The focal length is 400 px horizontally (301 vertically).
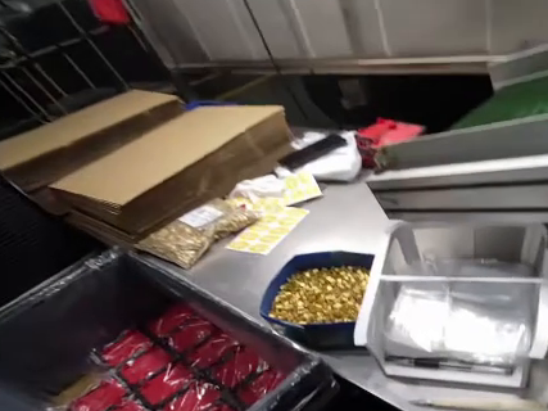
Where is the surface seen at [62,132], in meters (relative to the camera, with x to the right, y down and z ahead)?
(-0.581, -0.240, 1.442)

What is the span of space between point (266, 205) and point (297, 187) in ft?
0.28

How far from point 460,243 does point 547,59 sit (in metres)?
0.38

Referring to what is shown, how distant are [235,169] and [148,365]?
1.920 feet

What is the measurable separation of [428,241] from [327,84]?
935 millimetres

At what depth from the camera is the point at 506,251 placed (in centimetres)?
51.0

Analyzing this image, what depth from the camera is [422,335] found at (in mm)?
419

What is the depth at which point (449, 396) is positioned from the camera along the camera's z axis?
37.4 cm

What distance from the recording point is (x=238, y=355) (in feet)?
2.10

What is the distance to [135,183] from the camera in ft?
3.02

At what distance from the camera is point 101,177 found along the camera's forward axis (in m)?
1.03

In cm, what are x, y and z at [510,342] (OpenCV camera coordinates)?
(26.9, 19.8, 38.3)

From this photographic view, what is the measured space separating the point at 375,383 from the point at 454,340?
127 millimetres

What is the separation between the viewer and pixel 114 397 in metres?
0.66

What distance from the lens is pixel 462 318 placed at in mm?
428

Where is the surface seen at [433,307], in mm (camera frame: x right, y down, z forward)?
(195, 159, 452)

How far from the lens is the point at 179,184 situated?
927mm
